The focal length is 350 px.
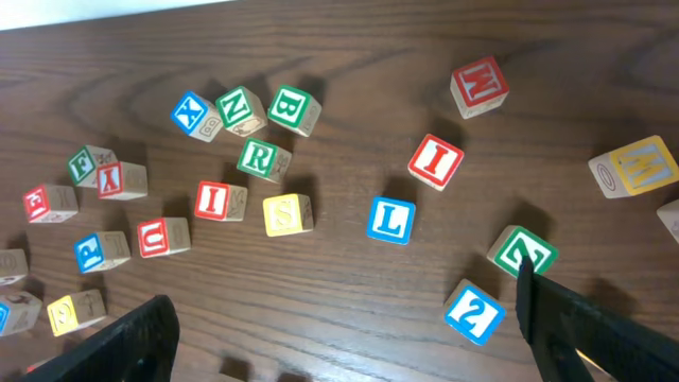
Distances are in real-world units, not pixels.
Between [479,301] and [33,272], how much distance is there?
1.471ft

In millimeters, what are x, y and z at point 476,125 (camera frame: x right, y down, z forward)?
(110, -49, 268)

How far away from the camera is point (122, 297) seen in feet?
1.110

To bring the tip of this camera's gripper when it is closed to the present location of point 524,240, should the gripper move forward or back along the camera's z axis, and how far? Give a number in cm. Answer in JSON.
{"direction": "forward", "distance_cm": 12.9}

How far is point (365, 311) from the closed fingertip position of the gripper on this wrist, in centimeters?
19.4

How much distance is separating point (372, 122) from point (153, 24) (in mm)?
262

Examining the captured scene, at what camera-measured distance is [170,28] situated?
354 millimetres

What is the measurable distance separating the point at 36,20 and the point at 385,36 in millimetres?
411

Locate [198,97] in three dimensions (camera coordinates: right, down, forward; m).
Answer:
(-0.121, -0.081, 0.303)

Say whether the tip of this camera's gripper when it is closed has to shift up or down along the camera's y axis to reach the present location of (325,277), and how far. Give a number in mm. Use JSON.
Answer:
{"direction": "down", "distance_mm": 39}

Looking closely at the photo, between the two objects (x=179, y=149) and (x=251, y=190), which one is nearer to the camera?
(x=251, y=190)

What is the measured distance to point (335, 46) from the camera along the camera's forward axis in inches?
11.97

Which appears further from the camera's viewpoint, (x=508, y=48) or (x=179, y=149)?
(x=179, y=149)

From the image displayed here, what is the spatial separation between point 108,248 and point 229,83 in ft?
0.634

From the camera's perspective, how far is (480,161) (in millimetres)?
265

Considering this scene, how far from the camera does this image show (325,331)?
28.3 cm

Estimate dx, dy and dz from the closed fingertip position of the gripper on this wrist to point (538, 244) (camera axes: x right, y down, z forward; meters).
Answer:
(0.131, 0.001, 0.127)

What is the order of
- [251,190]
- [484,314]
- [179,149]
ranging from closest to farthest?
[484,314] → [251,190] → [179,149]

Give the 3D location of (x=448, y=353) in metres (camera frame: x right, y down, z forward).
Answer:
(0.085, 0.124, 0.258)

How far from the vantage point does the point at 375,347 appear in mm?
272

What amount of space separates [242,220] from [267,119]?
0.094 meters

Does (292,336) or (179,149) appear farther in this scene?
(179,149)

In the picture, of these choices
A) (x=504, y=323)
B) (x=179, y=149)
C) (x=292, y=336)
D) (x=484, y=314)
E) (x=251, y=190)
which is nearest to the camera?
(x=484, y=314)

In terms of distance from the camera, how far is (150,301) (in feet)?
0.289

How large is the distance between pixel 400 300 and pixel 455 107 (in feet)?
0.521

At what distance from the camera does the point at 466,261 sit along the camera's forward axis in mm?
260

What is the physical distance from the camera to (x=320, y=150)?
11.76 inches
